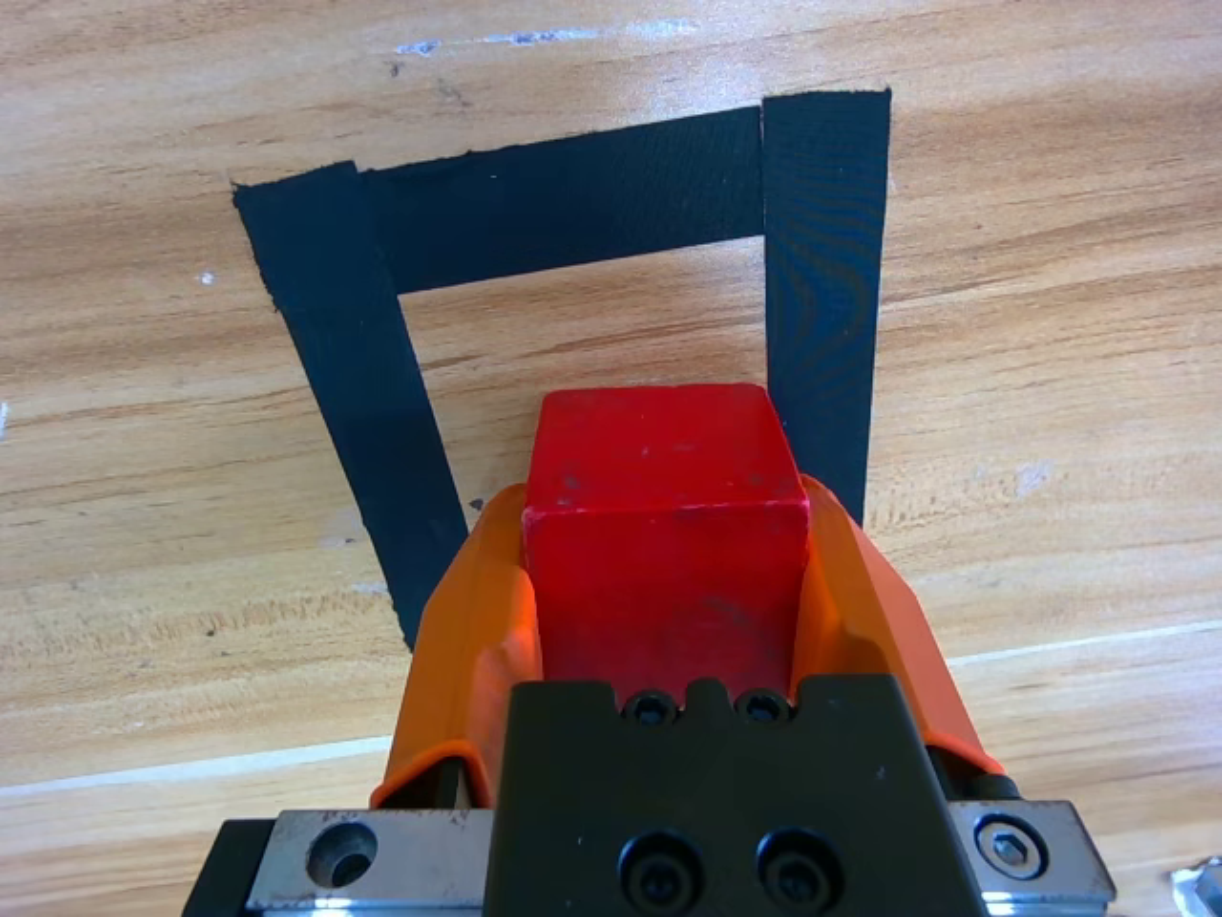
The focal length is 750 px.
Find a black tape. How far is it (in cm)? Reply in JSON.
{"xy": [825, 138], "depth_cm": 11.7}
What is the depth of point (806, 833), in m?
0.065
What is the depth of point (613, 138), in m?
0.115
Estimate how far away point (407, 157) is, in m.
0.115
